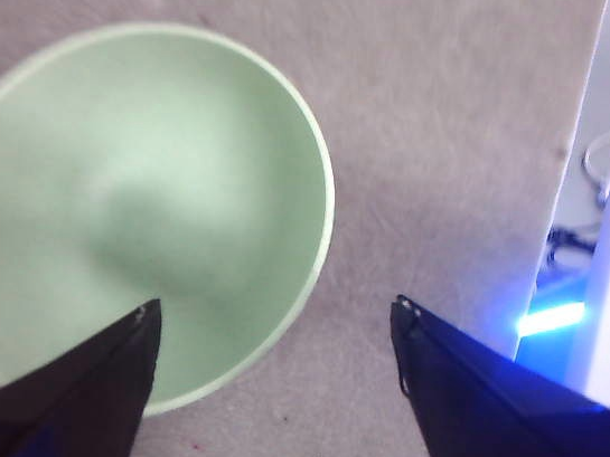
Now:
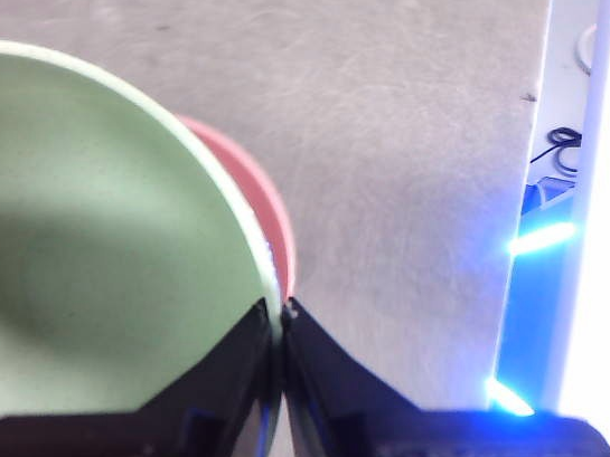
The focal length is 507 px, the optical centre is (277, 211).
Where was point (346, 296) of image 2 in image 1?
[341, 320]
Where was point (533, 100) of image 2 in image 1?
[563, 156]
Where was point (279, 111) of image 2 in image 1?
hidden
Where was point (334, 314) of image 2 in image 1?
[324, 336]
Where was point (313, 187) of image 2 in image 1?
hidden
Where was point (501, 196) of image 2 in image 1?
[521, 245]
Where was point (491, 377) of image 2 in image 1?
hidden
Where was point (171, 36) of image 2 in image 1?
[212, 29]
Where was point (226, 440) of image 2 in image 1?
on the gripper
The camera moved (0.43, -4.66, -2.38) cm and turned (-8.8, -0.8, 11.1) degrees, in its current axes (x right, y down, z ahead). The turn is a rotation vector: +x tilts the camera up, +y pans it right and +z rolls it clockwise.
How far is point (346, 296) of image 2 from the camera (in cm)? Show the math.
Same point in image 1: (341, 320)
Lens distortion: small
Corrected for the turn = (341, 320) rotated by (8.8, 0.8, -11.1) degrees = (359, 226)
Shift in y = 226 - 296 = -70 px
Pixels from centre = 226 - 211 = 15 px
Depth = (focal length * move down - pixels from centre * move ahead) / shift = (507 * (-4.66) - 15 * (-2.38)) / (-70) = (-2362.62 - (-35.7)) / (-70) = -2326.92 / (-70) = 33.2 cm
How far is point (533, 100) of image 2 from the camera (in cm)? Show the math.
Same point in image 1: (563, 156)
Lens distortion: small
Corrected for the turn = (563, 156) rotated by (8.8, 0.8, -11.1) degrees = (559, 17)
Shift in y = 17 - 100 = -83 px
Pixels from centre = 17 - 211 = -194 px
Depth = (focal length * move down - pixels from centre * move ahead) / shift = (507 * (-4.66) - (-194) * (-2.38)) / (-83) = (-2362.62 - 461.72) / (-83) = -2824.34 / (-83) = 34.0 cm
